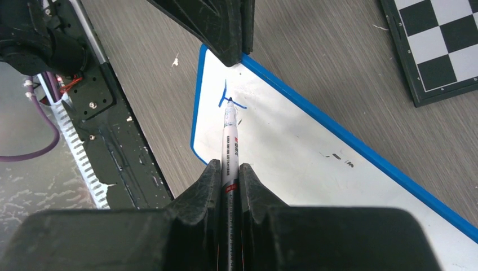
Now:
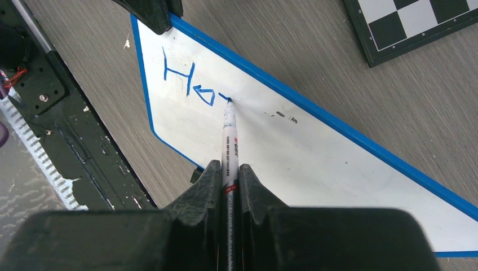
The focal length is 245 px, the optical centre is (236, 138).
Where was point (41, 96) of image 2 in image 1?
[91, 103]
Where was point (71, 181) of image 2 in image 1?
[107, 186]
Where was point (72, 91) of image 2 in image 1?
[119, 101]
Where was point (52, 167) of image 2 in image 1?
[91, 171]
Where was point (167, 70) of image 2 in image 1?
[224, 99]
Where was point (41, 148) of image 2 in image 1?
[83, 151]
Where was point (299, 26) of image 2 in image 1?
[345, 60]
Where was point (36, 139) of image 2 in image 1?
[80, 142]
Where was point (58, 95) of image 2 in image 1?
[106, 104]
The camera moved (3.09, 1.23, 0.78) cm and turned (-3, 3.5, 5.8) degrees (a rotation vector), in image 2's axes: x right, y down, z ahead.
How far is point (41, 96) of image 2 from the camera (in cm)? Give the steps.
Match in image 1: (91, 103)
Lens distortion: small
With the camera's turn undone = (91, 103) rotated by (3, -3.5, -5.8) degrees = (65, 105)
Shift in x = 65 − 41 = 24 px
Pixels from centre = 65 − 236 = -171 px
Depth = (focal length × move right − pixels from centre × move ahead) ÷ shift = (245 × 3.09 − (-171) × 0.78) ÷ 24 = (757.05 − (-133.38)) ÷ 24 = 890.43 ÷ 24 = 37.1 cm
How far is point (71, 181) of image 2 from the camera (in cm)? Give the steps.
Match in image 1: (107, 186)
Lens distortion: small
With the camera's turn undone = (107, 186) rotated by (3, -3.5, -5.8) degrees = (94, 188)
Shift in x = 94 − 71 = 23 px
Pixels from centre = 94 − 236 = -142 px
Depth = (focal length × move right − pixels from centre × move ahead) ÷ shift = (245 × 3.09 − (-142) × 0.78) ÷ 23 = (757.05 − (-110.76)) ÷ 23 = 867.81 ÷ 23 = 37.7 cm
